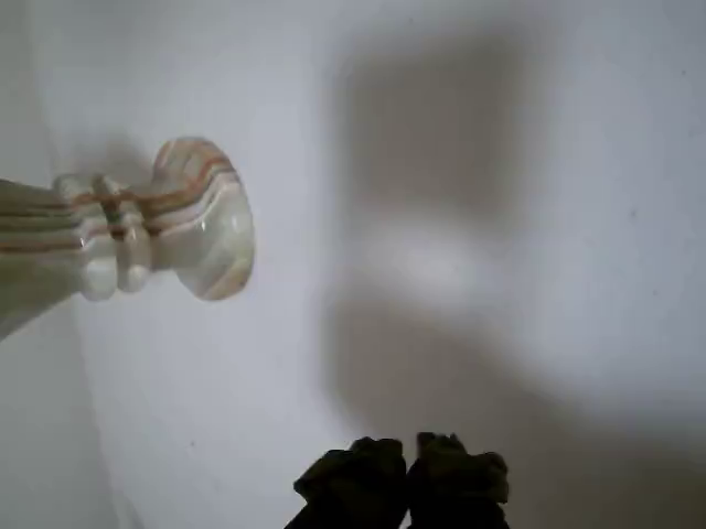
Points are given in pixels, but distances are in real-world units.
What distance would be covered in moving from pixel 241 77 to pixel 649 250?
116 millimetres

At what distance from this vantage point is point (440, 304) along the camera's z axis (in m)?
0.097

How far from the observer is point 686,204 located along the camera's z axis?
0.061 metres

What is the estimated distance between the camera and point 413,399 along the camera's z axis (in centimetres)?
11.2

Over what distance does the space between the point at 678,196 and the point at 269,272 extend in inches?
4.37

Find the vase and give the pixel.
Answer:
(166, 233)

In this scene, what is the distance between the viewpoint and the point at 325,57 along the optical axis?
99 mm

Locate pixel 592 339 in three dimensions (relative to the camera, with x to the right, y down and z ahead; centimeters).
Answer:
(5.4, 1.0, 7.7)

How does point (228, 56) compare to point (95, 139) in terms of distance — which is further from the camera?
point (95, 139)

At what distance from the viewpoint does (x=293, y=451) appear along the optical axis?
16.6 centimetres

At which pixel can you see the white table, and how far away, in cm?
(553, 165), 7.3 cm

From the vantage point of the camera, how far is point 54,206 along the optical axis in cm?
11.1

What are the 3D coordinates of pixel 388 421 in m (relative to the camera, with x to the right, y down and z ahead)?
(0.021, 0.042, 0.122)

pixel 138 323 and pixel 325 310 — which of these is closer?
pixel 325 310

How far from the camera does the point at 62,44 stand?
20.9cm

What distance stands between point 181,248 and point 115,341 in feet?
0.673

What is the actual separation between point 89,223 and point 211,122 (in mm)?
56

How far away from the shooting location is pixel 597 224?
7.1cm
